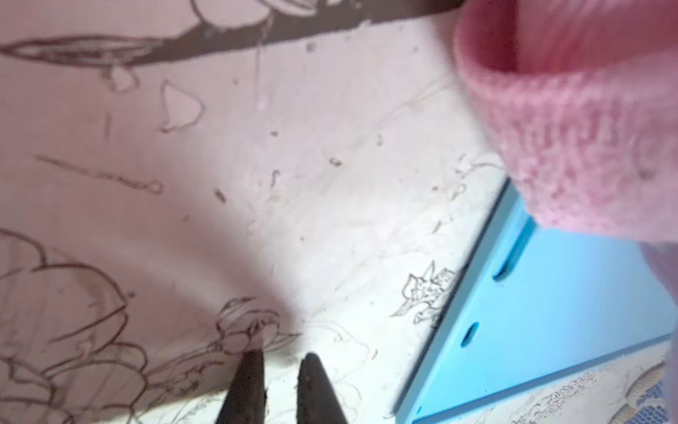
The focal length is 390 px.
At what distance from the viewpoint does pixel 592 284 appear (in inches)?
6.39

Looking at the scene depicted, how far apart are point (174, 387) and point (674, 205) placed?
9.7 cm

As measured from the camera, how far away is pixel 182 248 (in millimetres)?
69

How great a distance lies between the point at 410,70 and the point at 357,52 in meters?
0.012

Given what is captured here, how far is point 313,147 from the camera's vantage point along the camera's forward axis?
0.071 m

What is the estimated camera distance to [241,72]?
0.057 metres

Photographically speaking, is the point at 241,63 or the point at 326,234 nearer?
the point at 241,63

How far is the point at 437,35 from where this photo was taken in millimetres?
71

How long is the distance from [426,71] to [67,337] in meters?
0.080

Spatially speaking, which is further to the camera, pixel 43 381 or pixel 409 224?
pixel 409 224

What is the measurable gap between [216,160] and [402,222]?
4.9 cm

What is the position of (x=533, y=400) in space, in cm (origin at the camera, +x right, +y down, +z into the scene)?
(9.2, 8.3, 21.8)

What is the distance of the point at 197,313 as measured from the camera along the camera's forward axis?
7.9 centimetres

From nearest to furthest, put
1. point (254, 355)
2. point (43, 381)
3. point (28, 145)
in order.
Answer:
point (28, 145) < point (43, 381) < point (254, 355)

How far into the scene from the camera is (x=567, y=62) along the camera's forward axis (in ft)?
0.207

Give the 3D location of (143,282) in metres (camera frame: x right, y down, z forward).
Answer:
(-0.036, 0.012, 0.069)

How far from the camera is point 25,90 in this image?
4.3cm

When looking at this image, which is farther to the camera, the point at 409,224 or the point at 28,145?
the point at 409,224

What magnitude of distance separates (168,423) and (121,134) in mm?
69

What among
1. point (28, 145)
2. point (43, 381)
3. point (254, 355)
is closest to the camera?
point (28, 145)

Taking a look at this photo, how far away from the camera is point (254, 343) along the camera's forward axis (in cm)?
9.3

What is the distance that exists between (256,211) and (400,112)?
0.033 meters

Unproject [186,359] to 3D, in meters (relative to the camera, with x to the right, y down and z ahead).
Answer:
(-0.033, 0.029, 0.084)
